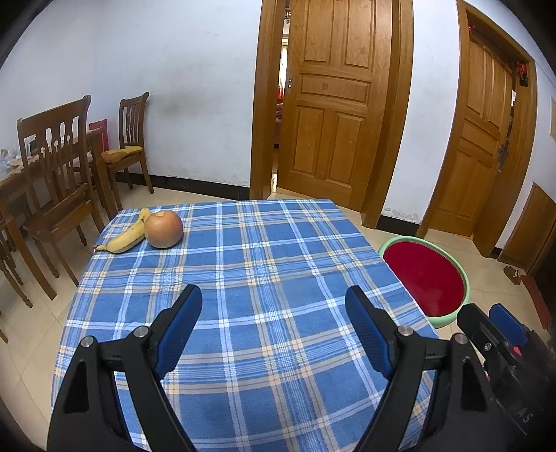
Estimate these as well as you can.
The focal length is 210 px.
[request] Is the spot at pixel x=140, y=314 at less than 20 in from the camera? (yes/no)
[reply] yes
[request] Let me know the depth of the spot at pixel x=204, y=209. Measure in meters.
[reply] 0.468 m
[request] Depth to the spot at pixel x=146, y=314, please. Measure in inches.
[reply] 9.3 in
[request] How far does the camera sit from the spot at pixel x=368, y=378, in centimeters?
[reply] 18.9 cm
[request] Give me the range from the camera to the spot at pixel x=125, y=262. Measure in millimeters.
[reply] 304 mm
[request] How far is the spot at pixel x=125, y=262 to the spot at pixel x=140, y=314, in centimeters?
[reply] 12.2 cm
